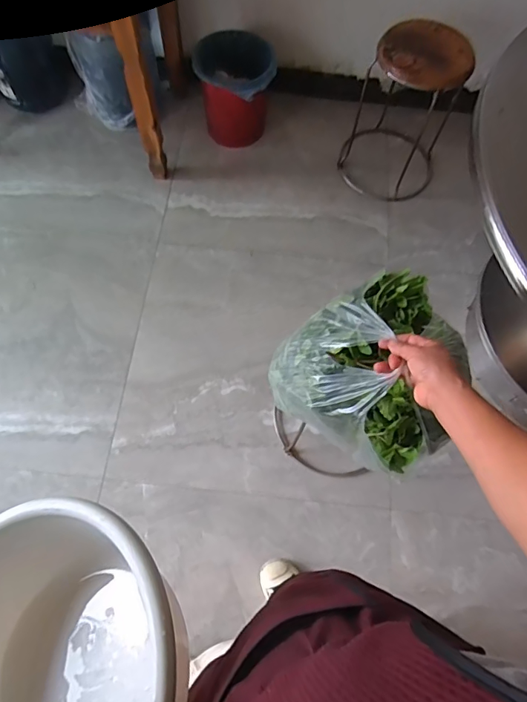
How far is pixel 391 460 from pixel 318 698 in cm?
47.3

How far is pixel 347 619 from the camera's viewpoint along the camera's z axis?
0.411 m

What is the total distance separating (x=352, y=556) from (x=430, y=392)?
0.854 m

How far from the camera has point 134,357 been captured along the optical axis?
1.414m

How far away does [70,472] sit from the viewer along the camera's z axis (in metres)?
1.276

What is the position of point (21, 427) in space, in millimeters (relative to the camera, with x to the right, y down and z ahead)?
(-694, 221, 1308)

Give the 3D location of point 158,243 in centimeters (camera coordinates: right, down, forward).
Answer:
(-36.3, -37.3, 157.2)

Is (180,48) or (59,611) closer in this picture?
(59,611)

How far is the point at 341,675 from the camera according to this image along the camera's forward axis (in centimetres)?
24.4

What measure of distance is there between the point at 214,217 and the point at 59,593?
131.4 centimetres

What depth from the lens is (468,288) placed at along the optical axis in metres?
1.541

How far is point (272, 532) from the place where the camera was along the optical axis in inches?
47.64

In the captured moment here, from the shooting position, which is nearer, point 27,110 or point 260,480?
point 260,480

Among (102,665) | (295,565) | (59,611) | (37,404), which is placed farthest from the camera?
(37,404)

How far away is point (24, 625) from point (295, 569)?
2.432 ft

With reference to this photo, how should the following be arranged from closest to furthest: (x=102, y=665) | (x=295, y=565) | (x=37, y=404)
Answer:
(x=102, y=665) < (x=295, y=565) < (x=37, y=404)

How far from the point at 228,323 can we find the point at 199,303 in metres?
0.118

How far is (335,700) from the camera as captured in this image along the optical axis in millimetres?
226

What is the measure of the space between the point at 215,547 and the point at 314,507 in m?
0.292

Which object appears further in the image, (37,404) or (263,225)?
(263,225)

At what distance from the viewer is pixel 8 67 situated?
5.464ft

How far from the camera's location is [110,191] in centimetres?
164.5

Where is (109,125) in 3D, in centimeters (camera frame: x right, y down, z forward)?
(-60.8, -88.9, 179.8)
